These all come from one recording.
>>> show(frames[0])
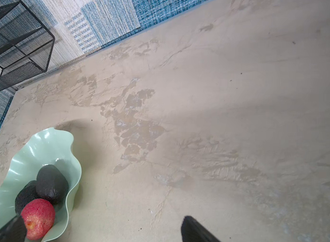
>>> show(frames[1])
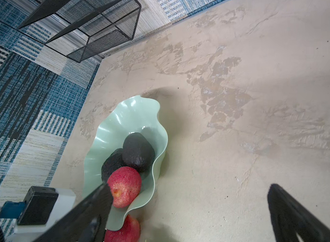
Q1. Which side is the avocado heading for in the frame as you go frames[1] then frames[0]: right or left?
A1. left

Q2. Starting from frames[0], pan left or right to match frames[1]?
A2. left

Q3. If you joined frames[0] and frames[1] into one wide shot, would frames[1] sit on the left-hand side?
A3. yes

